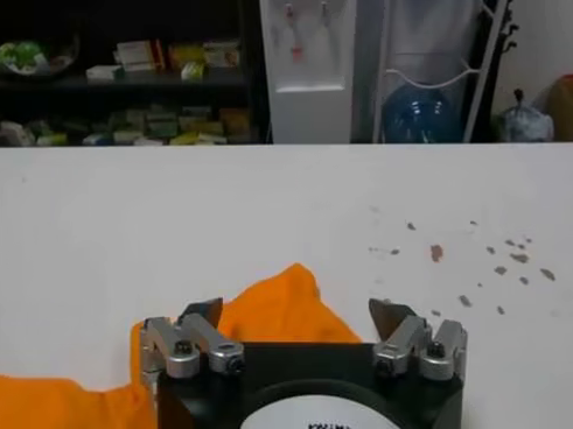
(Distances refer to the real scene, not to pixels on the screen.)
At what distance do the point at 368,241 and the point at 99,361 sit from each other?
0.652 ft

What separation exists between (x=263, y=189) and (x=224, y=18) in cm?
145.2

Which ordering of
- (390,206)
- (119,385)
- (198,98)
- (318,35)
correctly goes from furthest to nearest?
(198,98), (318,35), (390,206), (119,385)

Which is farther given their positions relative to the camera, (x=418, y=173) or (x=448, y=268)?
(x=418, y=173)

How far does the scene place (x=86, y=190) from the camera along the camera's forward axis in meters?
0.37

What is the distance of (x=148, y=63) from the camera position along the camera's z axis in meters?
1.60

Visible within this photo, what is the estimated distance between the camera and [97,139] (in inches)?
71.30

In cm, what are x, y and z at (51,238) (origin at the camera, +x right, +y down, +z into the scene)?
(-19.9, 2.0, 31.9)

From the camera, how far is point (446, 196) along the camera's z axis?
0.33 meters

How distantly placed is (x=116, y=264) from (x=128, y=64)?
1.56 metres

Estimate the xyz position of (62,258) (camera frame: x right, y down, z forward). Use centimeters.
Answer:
(-17.9, 3.5, 29.9)

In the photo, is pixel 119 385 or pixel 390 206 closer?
pixel 119 385

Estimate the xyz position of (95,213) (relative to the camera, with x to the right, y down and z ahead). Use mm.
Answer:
(-173, -1, 340)

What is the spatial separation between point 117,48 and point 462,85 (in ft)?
4.77

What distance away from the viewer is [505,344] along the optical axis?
0.725ft

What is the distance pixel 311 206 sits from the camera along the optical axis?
0.33 m

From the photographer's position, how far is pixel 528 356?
21.5 centimetres

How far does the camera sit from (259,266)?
0.28 meters

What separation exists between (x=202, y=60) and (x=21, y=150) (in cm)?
125.0

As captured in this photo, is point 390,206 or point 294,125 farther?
point 294,125

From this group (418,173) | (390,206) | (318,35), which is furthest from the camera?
(318,35)

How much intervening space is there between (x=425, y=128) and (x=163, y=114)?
1.13m

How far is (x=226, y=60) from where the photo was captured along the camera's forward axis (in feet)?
5.06
